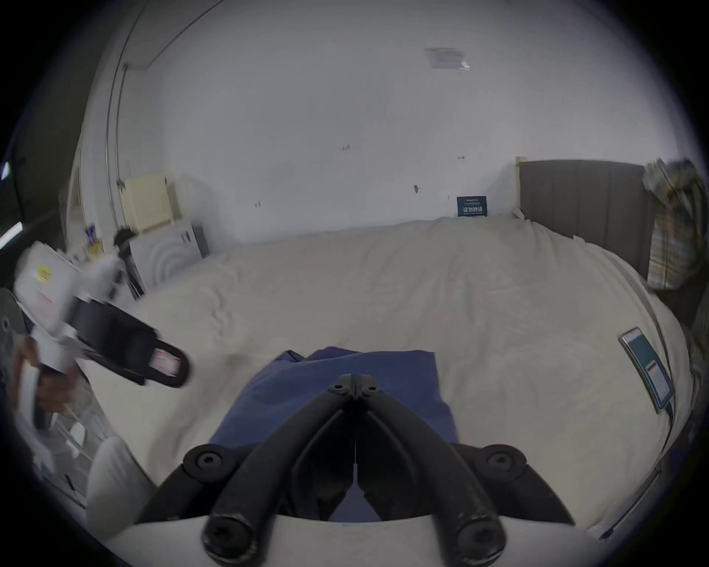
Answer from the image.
distance camera the point at 417,388
[A] 194 millimeters [B] 125 millimeters [C] 302 millimeters [D] 80 millimeters
[A] 194 millimeters
What distance is there between the point at 458,371 and the point at 304,153?
[A] 599 millimeters [B] 1241 millimeters
[B] 1241 millimeters
Camera-to-point at 241,128 range?
[A] 602 millimeters [B] 989 millimeters
[B] 989 millimeters
how far away is the point at 241,128 from the point at 417,388
[A] 826 millimeters [B] 1590 millimeters
[B] 1590 millimeters
How far from the point at 386,167 is the point at 533,354?
[A] 1064 millimeters [B] 1614 millimeters
[A] 1064 millimeters
depth from camera for the point at 304,153
[A] 1026 millimeters [B] 715 millimeters [C] 498 millimeters
[A] 1026 millimeters
is the point at 458,371 nearer to camera compared to the point at 361,176
[A] Yes [B] No
[A] Yes
Range to the point at 533,354?
[A] 861 millimeters [B] 201 millimeters [C] 97 millimeters [D] 416 millimeters
[B] 201 millimeters
